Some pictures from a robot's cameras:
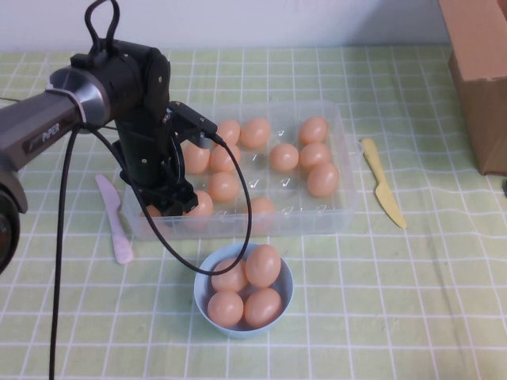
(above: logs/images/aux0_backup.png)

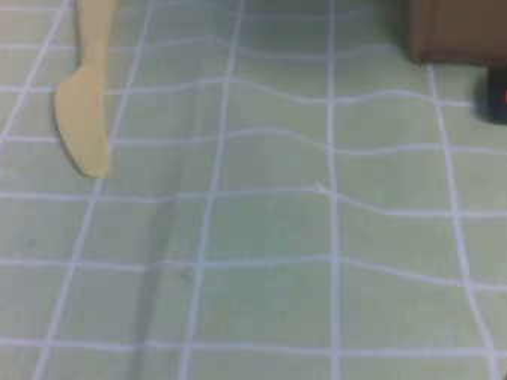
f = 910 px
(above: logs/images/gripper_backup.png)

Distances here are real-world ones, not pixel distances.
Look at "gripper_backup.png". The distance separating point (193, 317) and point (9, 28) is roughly 23cm.
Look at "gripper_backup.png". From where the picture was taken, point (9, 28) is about 47cm away.
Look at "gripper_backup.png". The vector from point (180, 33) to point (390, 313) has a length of 21cm.
